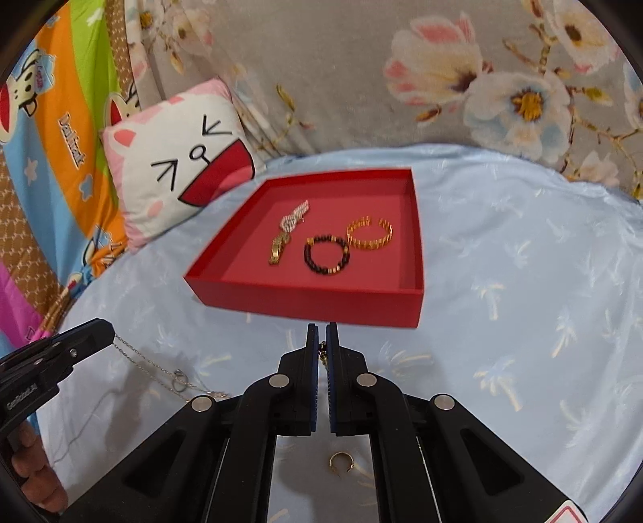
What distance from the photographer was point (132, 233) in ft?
1.396

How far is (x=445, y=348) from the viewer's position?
0.607ft

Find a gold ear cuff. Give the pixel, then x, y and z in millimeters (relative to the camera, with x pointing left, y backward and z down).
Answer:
(342,462), at (-13, -136, 133)

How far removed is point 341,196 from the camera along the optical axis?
1.288 ft

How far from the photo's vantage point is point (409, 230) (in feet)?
0.996

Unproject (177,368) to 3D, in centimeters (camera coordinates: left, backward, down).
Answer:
(15.3, -21.5, 10.2)

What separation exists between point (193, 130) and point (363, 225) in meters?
0.417

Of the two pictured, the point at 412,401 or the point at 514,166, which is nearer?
the point at 412,401

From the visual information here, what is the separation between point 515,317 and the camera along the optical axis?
0.183 meters

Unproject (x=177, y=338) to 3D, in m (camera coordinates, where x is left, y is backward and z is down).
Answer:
(0.168, -0.245, 0.078)

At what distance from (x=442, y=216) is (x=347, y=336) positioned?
0.215 m

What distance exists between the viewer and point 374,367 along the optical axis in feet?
0.619

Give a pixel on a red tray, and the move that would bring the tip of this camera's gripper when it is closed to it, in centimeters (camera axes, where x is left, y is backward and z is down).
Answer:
(321,300), offset (0.2, -7.6, -1.2)

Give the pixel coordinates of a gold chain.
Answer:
[322, 355]

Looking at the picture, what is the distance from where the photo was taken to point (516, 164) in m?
0.319

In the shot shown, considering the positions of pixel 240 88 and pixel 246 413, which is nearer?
pixel 246 413

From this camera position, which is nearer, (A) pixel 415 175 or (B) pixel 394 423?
(B) pixel 394 423

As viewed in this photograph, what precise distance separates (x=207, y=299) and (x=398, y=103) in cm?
44.7

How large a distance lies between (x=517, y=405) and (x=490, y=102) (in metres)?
0.442

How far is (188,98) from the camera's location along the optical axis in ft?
1.380
